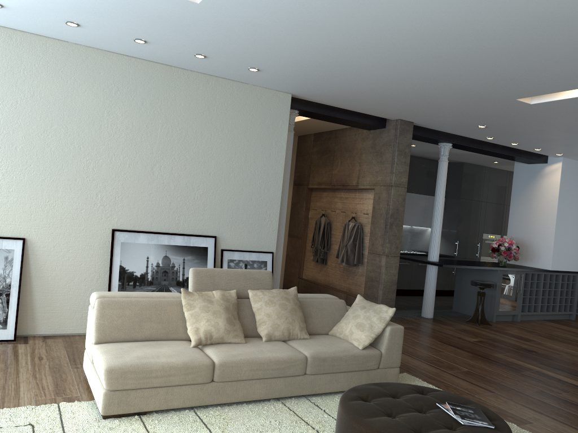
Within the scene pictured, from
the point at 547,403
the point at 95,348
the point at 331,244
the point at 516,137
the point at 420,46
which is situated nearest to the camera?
the point at 95,348

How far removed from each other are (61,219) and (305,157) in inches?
204

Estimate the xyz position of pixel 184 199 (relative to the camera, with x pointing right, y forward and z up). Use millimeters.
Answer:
(-1197, 5725, 197)

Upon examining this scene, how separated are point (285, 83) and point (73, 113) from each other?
2.34 metres

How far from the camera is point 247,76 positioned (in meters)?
5.69

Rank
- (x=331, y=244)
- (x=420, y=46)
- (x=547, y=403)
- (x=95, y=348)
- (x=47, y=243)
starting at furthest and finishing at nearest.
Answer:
(x=331, y=244)
(x=47, y=243)
(x=547, y=403)
(x=420, y=46)
(x=95, y=348)

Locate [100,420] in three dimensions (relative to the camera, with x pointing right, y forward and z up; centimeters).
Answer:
(-124, 328, -134)

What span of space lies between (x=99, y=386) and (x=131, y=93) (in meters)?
3.19

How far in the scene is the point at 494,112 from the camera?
6211mm

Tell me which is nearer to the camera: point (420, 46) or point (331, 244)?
point (420, 46)

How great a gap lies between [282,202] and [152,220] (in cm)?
191

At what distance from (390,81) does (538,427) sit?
11.5 ft

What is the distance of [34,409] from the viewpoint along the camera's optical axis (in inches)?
132

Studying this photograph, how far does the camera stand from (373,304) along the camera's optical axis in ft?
15.5

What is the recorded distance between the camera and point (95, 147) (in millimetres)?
5231

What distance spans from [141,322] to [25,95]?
266 centimetres

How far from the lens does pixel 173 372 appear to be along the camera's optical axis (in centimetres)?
349

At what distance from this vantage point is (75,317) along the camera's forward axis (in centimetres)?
523

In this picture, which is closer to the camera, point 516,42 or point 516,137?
point 516,42

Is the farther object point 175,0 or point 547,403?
point 547,403

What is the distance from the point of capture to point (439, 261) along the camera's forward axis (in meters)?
8.30

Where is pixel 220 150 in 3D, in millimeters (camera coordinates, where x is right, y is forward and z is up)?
(-808, 5898, 781)

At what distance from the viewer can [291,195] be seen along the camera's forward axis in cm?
973
